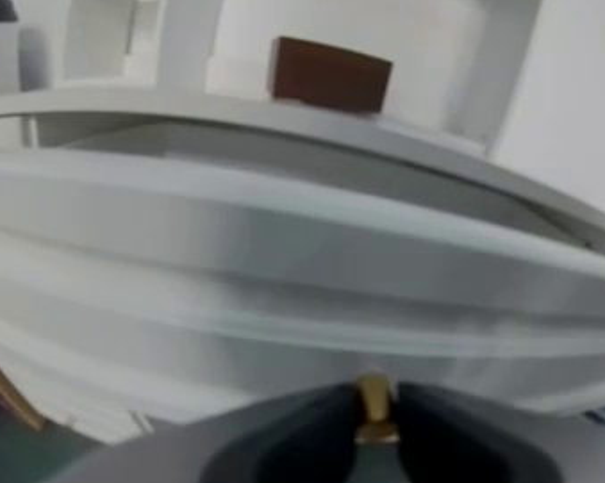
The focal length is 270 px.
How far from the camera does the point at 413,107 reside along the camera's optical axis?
633 millimetres

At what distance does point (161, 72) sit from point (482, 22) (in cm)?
76.8

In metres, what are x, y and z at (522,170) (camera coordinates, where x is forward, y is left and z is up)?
(0.444, -0.459, 0.164)

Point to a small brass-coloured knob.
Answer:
[373, 403]

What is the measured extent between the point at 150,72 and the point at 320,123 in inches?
19.76

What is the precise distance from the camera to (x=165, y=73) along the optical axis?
0.486 meters

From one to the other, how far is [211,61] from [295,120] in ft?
2.218

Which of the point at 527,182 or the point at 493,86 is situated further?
the point at 493,86

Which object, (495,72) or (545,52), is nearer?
(545,52)

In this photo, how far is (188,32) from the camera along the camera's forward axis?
1.648 feet

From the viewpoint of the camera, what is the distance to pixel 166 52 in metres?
0.463

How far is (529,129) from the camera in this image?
0.402 metres

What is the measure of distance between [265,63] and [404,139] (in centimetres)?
65.3

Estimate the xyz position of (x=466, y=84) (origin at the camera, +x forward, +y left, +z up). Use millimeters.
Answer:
(575, -414, 435)

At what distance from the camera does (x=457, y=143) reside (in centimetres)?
44.9

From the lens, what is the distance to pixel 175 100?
0.150m

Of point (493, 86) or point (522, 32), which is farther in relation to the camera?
point (493, 86)

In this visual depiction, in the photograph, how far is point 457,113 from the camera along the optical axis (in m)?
0.612
